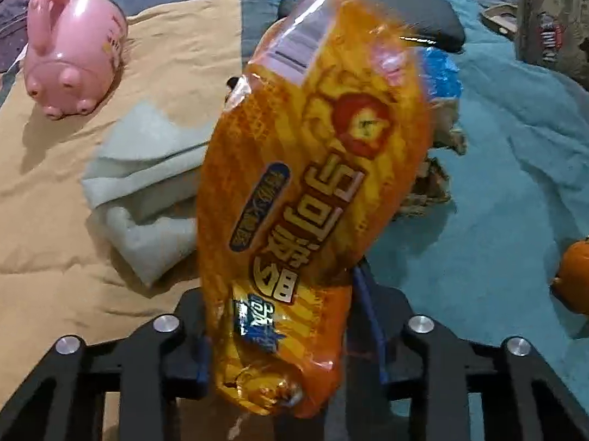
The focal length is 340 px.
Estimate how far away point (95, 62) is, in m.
0.181
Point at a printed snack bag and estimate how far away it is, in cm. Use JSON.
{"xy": [320, 138], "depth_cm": 7.6}
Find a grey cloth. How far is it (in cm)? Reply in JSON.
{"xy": [139, 182], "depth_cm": 12.3}
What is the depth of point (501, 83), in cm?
20.1
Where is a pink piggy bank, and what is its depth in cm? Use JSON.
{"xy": [75, 32], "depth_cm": 16.6}
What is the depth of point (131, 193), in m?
0.122
